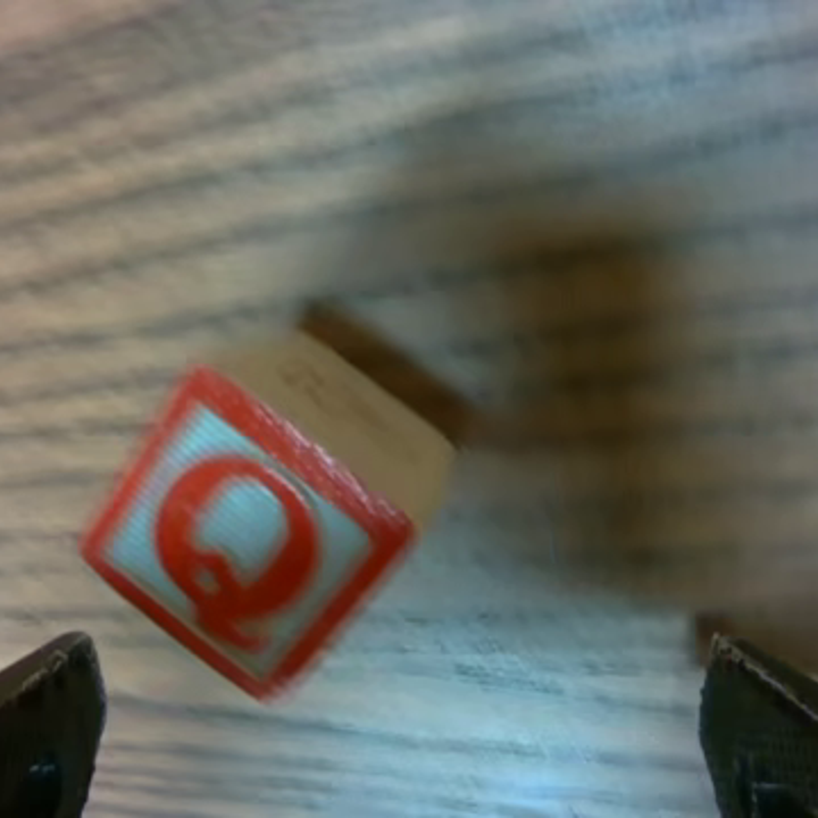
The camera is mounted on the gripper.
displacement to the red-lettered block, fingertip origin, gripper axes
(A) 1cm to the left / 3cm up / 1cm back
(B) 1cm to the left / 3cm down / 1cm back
A

